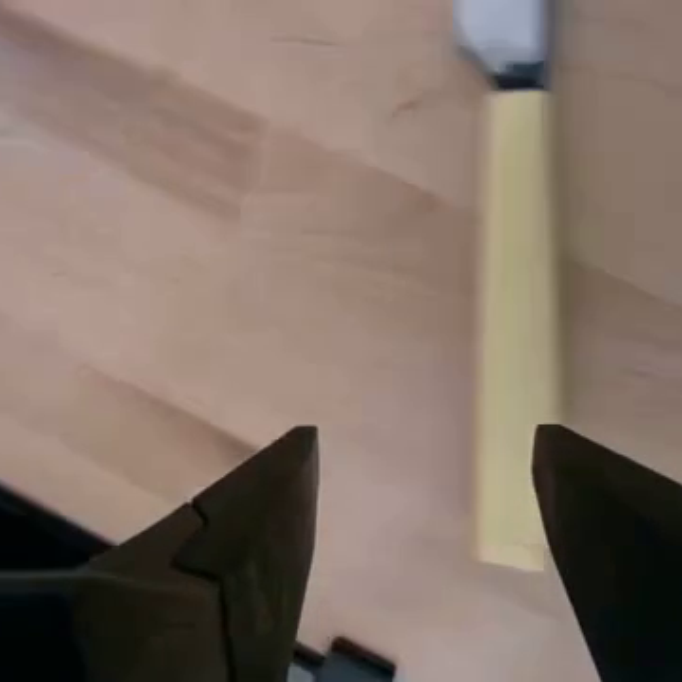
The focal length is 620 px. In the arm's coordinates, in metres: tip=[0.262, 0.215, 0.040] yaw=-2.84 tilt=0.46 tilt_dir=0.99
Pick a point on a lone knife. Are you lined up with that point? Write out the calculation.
Lone knife: at (518, 324)
Going straight down, the gripper lands at: (474, 329)
Gap right in the image ≈ 0.010 m
Gap up in the image ≈ 0.007 m
Image right, in the arm's axes = (cos(yaw), sin(yaw)) = (cos(-2.84), sin(-2.84)) = (-0.955, -0.297)
Image up, in the arm's axes = (-sin(yaw), cos(yaw)) = (0.297, -0.955)
Move = gap right × image right + gap up × image up = 0.010 × (-0.955, -0.297) + 0.007 × (0.297, -0.955) = (-0.007, -0.010) m
Goal = tip + move = (0.262, 0.215) + (-0.007, -0.010) = (0.255, 0.205) m
Length of the move = √((-0.007)² + (-0.010)²) = 0.012 m
Lined up (within 0.02 m)? 0.012 < 0.02, so yes
